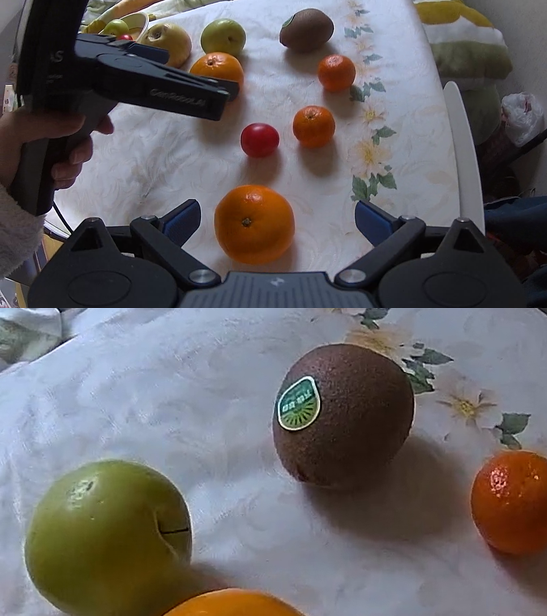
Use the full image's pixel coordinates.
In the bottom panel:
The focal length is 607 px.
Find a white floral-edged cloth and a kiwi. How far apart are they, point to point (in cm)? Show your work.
White floral-edged cloth: at (133, 362), depth ≈ 28.2 cm
Kiwi: at (344, 417), depth ≈ 20.1 cm
Difference across the image ≈ 9.4 cm
Depth difference = 28.2 − 20.1 = 8.1 cm
Total distance = √(difference across the image² + depth difference²) = √(9.4² + 8.1²) = 12.4 cm
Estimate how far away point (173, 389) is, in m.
0.27
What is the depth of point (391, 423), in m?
0.21
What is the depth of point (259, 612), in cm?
15.2
